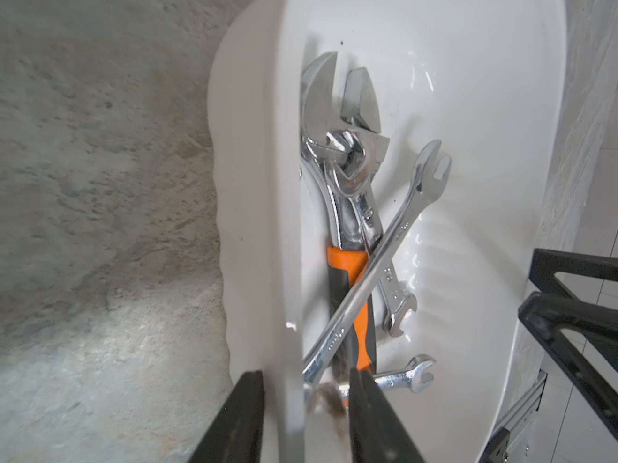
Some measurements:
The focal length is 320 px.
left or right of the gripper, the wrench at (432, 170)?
Right.

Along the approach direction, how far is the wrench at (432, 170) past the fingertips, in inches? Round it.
4 inches.

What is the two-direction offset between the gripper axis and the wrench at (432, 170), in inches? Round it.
3 inches right, 1 inch up.

